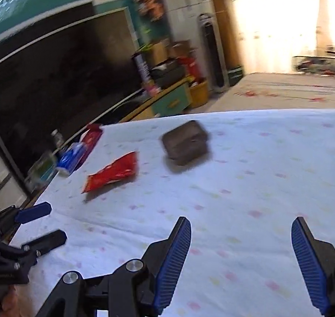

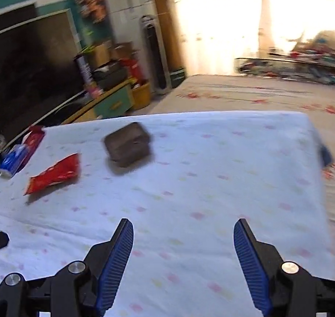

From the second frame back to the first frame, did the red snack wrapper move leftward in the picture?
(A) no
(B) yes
(A)
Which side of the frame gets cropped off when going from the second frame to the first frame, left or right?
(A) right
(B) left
(A)
